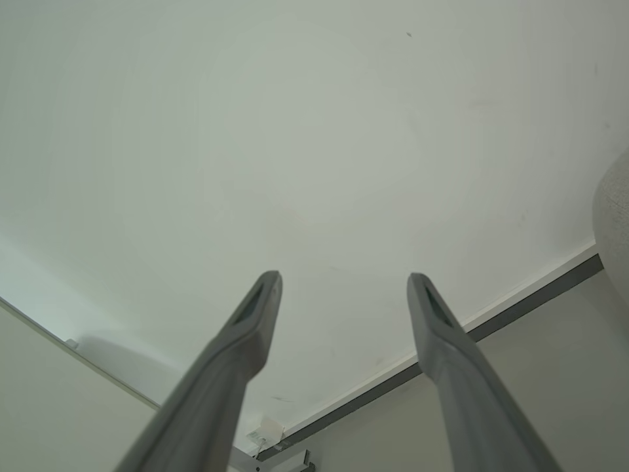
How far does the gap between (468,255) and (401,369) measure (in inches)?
14.06

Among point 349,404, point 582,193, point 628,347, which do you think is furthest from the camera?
point 349,404

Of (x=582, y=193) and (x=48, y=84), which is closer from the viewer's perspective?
(x=582, y=193)

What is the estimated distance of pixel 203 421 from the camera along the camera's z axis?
0.061m

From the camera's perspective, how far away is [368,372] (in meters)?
0.834

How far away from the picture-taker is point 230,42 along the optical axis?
0.575 meters

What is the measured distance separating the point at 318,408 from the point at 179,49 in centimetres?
94.9

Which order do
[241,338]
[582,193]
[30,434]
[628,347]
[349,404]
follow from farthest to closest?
[349,404]
[30,434]
[582,193]
[628,347]
[241,338]

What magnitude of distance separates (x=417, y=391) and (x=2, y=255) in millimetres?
1151

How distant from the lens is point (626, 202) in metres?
0.282

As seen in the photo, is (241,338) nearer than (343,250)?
Yes

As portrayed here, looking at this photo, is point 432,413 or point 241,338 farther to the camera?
point 432,413

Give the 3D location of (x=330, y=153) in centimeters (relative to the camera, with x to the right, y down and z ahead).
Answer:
(2.9, -15.5, 61.6)

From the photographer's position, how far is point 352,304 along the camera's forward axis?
2.469 ft

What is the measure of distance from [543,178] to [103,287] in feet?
3.488

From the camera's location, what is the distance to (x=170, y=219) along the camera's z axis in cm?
75.5

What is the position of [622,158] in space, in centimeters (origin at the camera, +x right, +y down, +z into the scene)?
(33.8, -8.8, 31.7)

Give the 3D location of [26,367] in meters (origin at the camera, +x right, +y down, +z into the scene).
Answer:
(-0.645, 0.294, 0.729)

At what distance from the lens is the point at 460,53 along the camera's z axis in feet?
1.653

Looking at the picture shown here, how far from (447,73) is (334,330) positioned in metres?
0.602

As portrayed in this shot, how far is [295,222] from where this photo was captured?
0.692m

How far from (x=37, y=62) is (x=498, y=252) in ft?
3.177

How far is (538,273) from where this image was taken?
62.2cm
